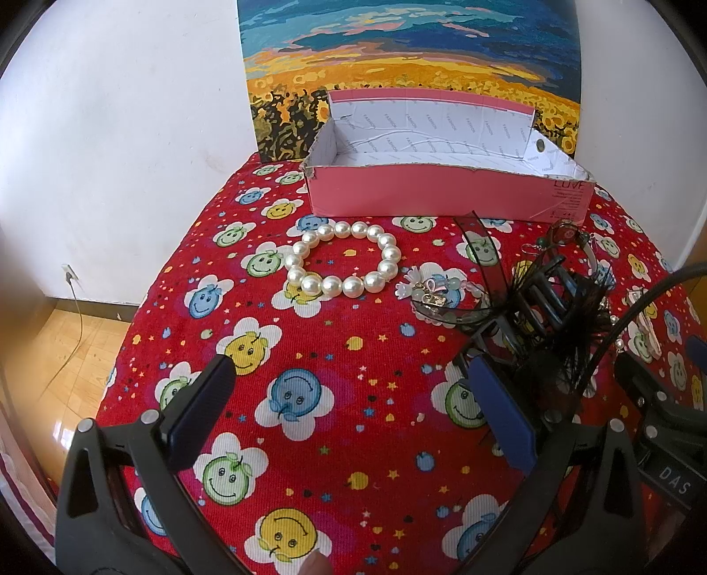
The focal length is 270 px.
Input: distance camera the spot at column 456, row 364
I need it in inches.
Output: approximately 5.1 in
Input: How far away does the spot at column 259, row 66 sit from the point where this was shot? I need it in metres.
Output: approximately 0.257 m
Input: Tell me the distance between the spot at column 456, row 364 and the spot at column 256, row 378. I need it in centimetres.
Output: approximately 10.6 cm
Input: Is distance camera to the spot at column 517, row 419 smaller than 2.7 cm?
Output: no
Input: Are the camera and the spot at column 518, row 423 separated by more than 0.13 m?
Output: no
